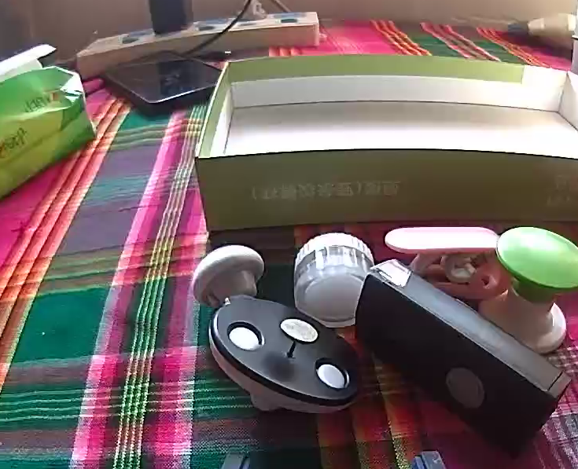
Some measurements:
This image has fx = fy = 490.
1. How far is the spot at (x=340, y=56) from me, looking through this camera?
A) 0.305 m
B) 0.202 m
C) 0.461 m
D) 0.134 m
A
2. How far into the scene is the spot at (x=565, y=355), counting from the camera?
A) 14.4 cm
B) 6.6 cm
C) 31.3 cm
A
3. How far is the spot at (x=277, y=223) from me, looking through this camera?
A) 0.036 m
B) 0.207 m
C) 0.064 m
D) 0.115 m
B
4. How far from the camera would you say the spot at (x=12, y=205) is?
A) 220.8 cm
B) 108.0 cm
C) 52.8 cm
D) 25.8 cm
D
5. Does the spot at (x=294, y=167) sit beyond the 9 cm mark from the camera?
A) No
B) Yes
B
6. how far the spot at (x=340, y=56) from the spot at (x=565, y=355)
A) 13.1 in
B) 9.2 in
B
